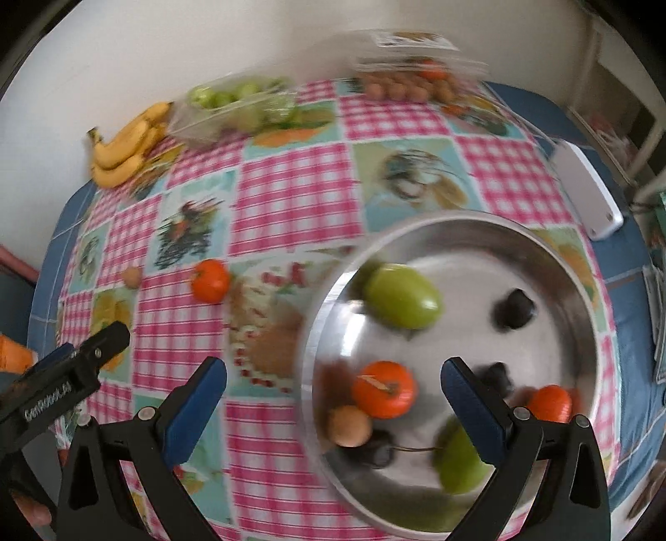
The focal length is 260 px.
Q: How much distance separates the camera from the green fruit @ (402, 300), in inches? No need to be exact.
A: Approximately 6 in.
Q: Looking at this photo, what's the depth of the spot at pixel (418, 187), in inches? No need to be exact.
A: Approximately 9 in.
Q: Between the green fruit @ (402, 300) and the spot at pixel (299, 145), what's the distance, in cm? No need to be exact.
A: Approximately 22 cm.
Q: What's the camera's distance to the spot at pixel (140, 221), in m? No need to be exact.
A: Approximately 0.27 m.
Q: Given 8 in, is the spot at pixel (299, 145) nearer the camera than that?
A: Nope.
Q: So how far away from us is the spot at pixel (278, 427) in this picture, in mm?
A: Approximately 168 mm.
